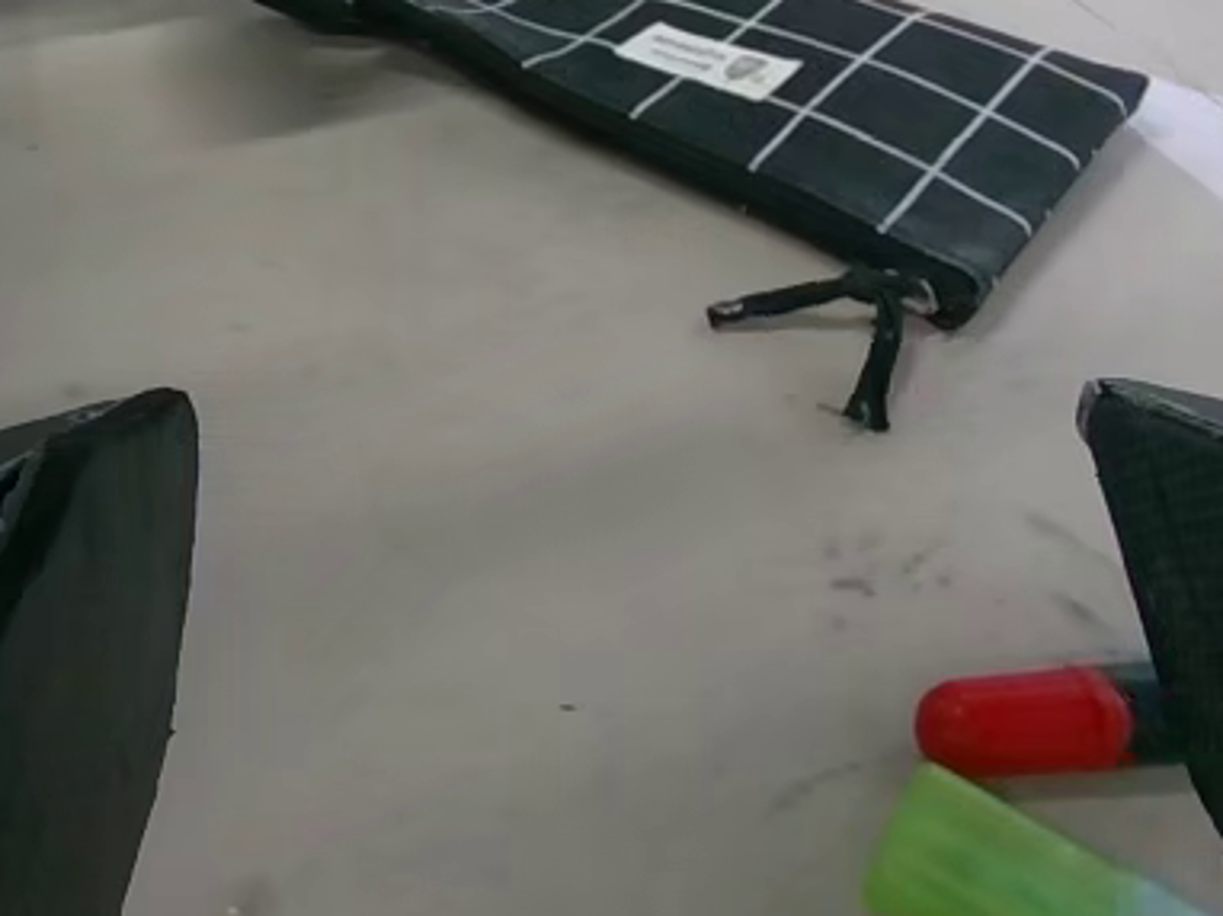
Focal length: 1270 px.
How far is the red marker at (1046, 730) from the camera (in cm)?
20.6
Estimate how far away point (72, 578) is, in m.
0.074
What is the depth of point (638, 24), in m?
0.403
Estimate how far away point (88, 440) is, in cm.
8.2
